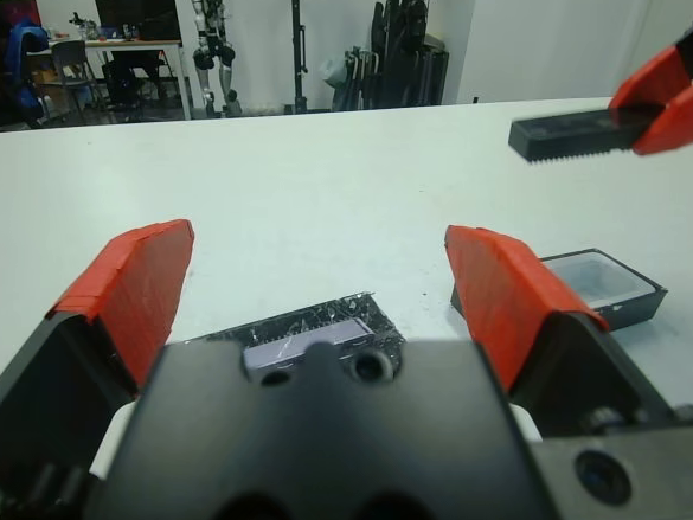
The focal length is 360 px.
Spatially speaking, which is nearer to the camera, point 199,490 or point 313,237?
point 199,490

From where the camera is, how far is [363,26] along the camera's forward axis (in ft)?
8.78

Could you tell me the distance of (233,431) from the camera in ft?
0.15

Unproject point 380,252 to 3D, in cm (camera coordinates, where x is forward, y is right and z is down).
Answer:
(27.9, 2.6, -0.5)

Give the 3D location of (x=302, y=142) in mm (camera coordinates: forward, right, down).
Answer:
(493, -61, -163)

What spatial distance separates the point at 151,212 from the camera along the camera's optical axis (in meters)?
0.32

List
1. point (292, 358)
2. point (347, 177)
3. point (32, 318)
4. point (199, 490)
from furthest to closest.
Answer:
point (347, 177)
point (32, 318)
point (292, 358)
point (199, 490)

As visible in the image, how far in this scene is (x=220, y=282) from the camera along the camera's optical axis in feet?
0.78

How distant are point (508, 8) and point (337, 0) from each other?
1226 millimetres

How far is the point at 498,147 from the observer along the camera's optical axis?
518mm

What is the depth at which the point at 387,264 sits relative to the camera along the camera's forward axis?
0.874ft

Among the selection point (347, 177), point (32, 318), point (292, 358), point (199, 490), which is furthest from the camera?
point (347, 177)

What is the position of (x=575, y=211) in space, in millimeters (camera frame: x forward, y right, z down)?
(363, 221, -47)

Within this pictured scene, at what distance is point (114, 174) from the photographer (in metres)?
0.38

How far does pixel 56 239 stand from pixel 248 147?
10.23 inches

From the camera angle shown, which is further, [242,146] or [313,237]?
[242,146]

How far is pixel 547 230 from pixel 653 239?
0.307 feet

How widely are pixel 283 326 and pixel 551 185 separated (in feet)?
1.22

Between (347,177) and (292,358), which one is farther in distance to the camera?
(347,177)

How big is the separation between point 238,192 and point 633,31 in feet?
8.58

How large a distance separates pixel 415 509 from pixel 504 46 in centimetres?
252.6

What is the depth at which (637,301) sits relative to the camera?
0.22 metres

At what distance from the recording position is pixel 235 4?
8.266 feet
